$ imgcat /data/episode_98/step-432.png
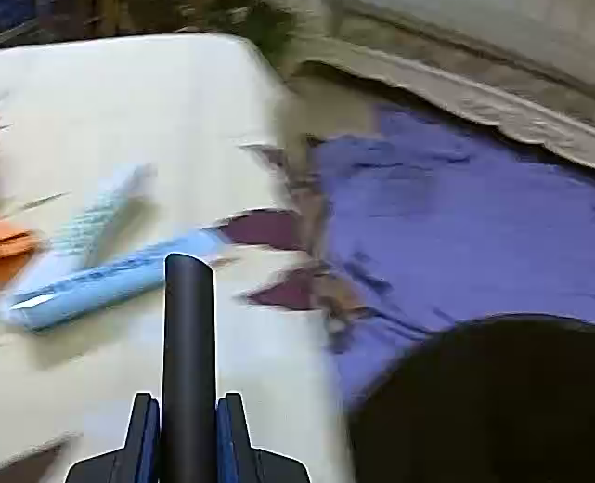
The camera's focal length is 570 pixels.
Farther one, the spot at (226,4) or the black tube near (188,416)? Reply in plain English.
I'd go with the spot at (226,4).
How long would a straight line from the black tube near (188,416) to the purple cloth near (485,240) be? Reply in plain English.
Around 1.25 meters, point to point.
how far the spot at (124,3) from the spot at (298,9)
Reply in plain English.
My estimate is 0.55 meters.
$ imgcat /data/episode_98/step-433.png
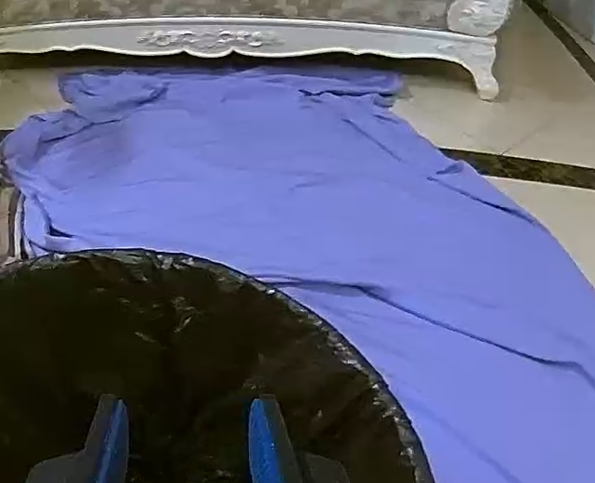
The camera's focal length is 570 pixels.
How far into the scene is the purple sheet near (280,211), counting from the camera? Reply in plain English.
The camera is 1.13 meters from the purple sheet near (280,211).
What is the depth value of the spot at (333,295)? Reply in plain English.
The camera is 0.98 meters from the spot at (333,295).
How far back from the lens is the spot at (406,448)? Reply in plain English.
It's 0.19 meters away.
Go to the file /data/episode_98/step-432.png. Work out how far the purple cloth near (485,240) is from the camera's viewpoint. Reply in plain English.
Depth: 1.27 meters.
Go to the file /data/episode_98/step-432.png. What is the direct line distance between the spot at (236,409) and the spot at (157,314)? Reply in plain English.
Estimated: 0.10 meters.
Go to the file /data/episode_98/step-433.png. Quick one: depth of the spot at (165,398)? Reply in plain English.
Approximately 0.29 meters.
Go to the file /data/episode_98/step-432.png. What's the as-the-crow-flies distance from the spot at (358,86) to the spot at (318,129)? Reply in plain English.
Estimated: 0.34 meters.
